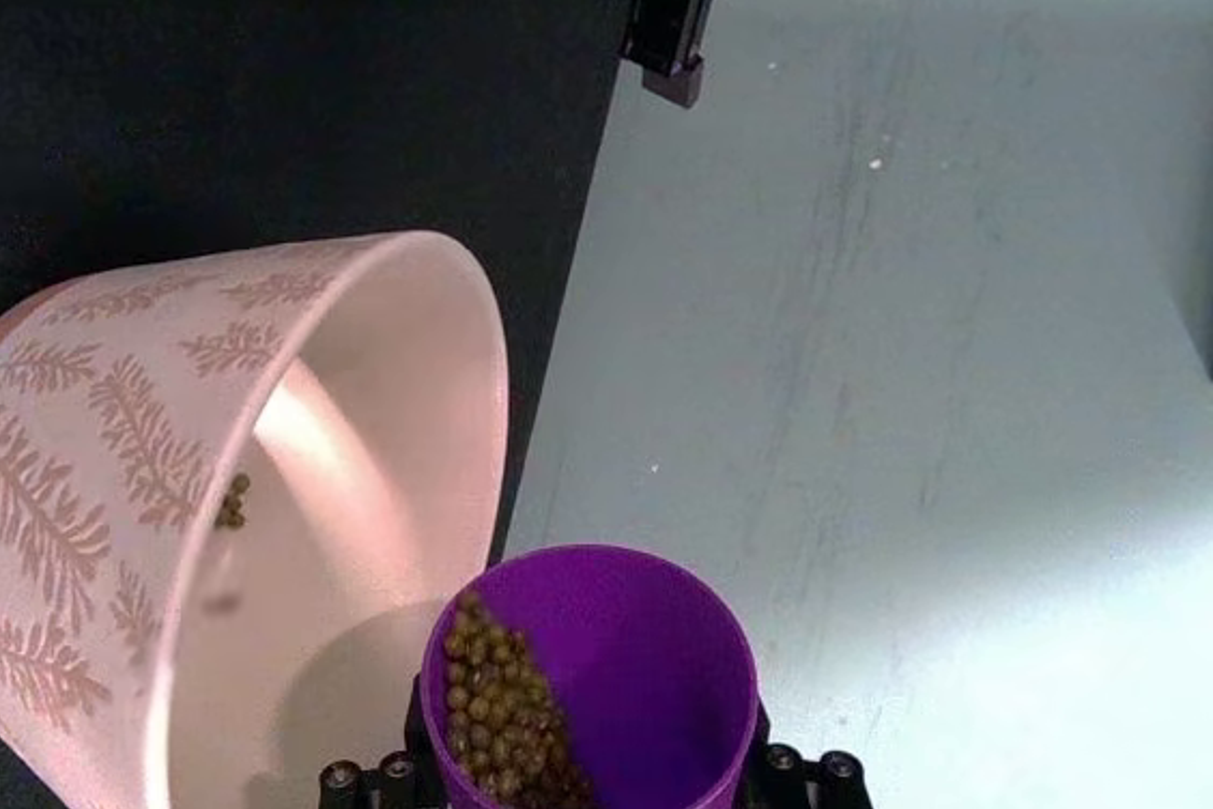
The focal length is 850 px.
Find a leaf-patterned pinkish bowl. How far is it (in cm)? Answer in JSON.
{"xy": [173, 665], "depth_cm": 11.3}
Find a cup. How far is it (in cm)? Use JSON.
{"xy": [646, 657], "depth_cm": 16.4}
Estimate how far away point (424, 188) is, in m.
0.330
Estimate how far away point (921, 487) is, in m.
0.741
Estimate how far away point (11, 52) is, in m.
0.156
